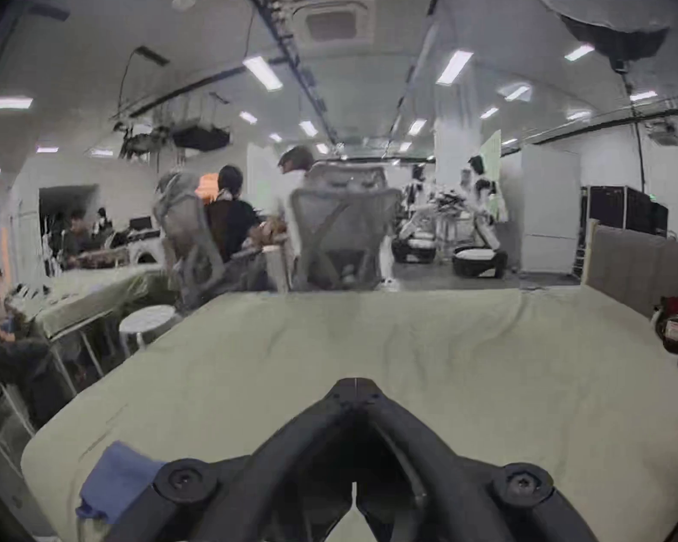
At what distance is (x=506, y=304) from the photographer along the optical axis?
809 mm

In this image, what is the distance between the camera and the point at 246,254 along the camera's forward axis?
1.448m

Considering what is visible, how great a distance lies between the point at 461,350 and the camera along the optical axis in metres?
0.566

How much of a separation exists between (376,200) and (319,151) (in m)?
7.170

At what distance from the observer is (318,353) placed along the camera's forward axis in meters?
0.616

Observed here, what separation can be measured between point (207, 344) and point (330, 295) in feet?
1.758

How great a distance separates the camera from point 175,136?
185.28 inches

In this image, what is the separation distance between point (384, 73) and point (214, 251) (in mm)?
6538

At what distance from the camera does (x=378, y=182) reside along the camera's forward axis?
999 mm

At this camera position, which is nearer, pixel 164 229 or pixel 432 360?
pixel 432 360

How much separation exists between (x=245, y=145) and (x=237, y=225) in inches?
231.42

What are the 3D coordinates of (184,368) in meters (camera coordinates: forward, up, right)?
(0.534, -0.253, -0.411)

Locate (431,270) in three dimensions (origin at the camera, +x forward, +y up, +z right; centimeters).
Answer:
(319.3, 1.0, 125.5)

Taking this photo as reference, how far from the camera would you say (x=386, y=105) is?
6131 millimetres

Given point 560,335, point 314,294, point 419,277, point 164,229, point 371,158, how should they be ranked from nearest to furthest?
1. point 560,335
2. point 314,294
3. point 164,229
4. point 419,277
5. point 371,158

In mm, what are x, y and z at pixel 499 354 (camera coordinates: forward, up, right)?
(521, -216, 414)

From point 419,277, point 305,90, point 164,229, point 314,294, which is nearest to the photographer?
point 314,294

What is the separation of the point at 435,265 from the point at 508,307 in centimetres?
277.1

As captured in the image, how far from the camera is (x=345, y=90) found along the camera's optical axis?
5.725m

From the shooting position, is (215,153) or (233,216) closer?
(233,216)

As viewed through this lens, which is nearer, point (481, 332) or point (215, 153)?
point (481, 332)

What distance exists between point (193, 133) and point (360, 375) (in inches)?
266.59

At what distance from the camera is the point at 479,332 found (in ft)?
2.098
